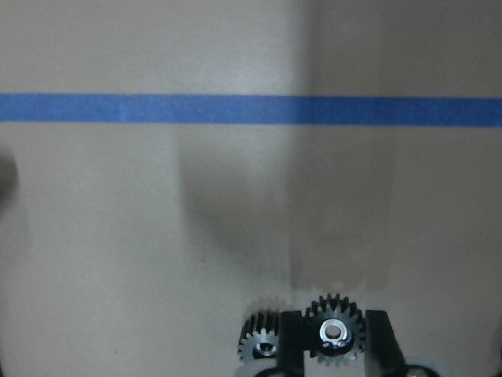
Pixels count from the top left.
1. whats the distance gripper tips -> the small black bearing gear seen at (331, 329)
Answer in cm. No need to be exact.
Approximately 1 cm
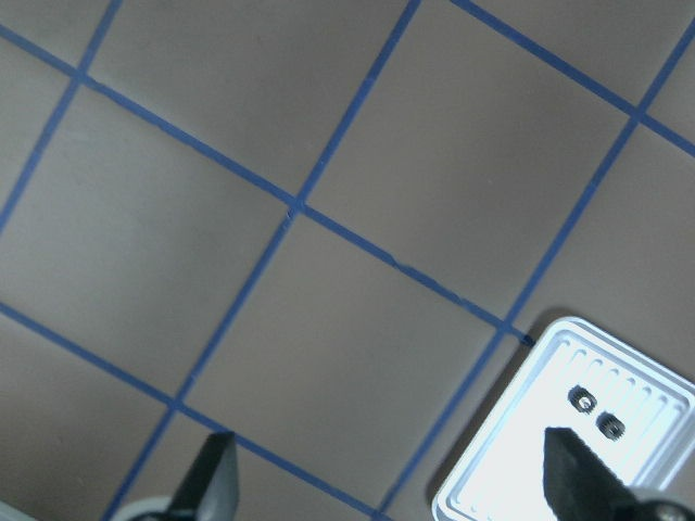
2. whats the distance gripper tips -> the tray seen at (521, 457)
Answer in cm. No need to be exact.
Approximately 41 cm
